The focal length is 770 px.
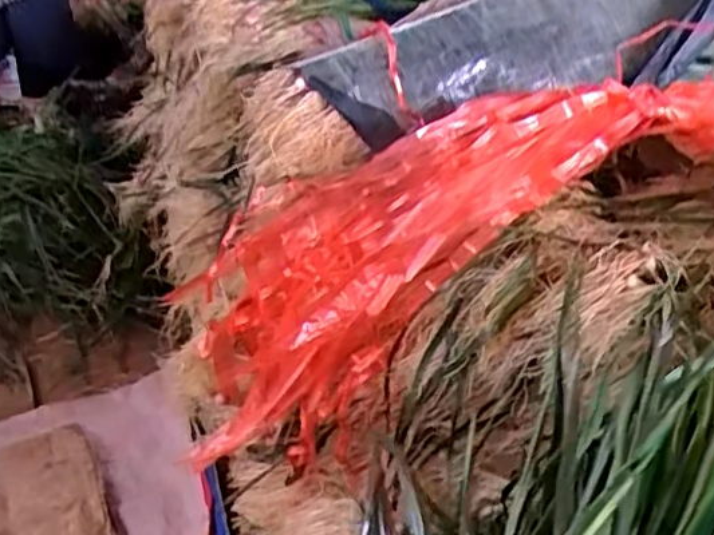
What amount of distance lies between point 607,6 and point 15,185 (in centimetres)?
98.1

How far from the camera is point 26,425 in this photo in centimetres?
103.1

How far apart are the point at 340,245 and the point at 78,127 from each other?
933 mm

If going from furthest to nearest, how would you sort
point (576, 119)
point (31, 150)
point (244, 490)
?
point (31, 150) → point (244, 490) → point (576, 119)

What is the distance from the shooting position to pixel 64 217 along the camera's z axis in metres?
1.305

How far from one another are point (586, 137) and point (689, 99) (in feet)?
0.475

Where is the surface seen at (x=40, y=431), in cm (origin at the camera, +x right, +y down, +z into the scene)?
(-41.7, 21.6, 100.7)

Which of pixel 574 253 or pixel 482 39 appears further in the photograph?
pixel 482 39

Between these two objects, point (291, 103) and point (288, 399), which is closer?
point (288, 399)

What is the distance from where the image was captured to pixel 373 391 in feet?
2.179

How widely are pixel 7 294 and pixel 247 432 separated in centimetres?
74.7

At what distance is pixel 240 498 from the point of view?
0.737 m

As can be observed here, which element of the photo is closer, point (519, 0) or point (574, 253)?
point (574, 253)

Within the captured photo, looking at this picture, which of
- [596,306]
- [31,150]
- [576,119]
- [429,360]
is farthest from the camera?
[31,150]

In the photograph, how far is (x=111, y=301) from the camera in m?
1.259

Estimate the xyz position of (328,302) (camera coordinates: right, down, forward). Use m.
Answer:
(-0.024, 0.031, 0.665)

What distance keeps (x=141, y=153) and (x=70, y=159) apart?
6.09 inches

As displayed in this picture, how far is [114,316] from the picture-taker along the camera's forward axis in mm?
1267

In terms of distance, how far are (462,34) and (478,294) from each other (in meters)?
0.298

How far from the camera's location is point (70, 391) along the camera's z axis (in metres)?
1.106

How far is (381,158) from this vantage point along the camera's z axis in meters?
0.668

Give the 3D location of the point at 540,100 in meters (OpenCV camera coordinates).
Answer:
(0.146, -0.132, 0.614)

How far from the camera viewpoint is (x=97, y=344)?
1.283m
